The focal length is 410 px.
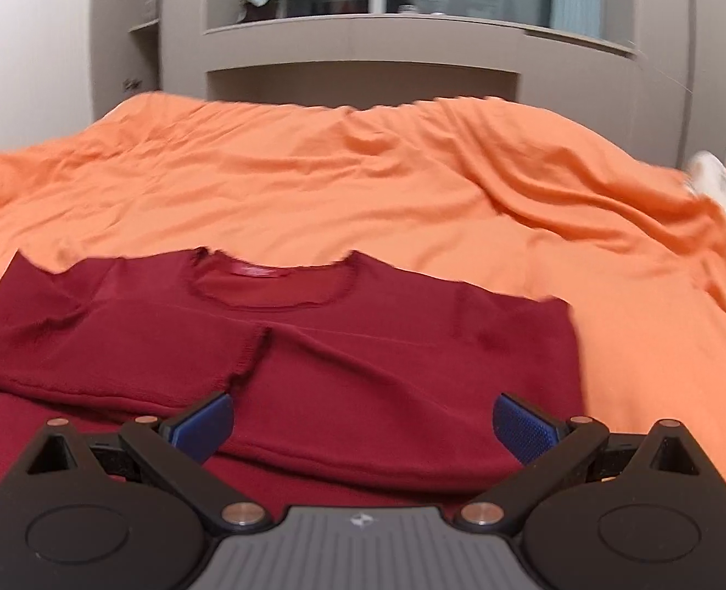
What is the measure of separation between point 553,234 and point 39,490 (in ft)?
1.90

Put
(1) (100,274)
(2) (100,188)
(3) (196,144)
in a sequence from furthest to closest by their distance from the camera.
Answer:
(3) (196,144) → (2) (100,188) → (1) (100,274)

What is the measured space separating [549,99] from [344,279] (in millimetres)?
1414

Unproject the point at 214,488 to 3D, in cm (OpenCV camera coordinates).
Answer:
(-2.6, 3.4, 6.2)

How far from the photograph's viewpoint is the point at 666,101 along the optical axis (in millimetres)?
1168

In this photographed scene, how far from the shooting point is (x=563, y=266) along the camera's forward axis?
15.30 inches

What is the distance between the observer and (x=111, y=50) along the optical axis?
150.3 centimetres

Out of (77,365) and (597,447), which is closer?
(597,447)

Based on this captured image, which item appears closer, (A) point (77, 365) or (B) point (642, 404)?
(B) point (642, 404)

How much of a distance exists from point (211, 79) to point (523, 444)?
2.00 m

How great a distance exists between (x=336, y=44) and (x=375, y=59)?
0.17m

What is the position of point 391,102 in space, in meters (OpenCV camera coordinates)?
(0.125, -0.838, 1.637)

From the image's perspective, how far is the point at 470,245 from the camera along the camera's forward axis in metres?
0.46

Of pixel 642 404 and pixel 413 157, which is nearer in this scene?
pixel 642 404

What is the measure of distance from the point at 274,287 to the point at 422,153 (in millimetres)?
418

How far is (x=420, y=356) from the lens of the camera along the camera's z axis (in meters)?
0.28

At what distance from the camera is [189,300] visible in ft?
1.08

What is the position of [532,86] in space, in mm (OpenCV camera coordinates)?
(651, -804, 1327)

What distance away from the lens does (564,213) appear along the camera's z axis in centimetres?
53.7

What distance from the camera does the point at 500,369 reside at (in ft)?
0.85

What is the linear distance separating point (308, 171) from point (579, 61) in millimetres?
1266

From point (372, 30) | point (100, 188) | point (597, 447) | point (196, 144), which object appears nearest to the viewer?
point (597, 447)

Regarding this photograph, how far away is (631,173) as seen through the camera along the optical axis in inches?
20.24
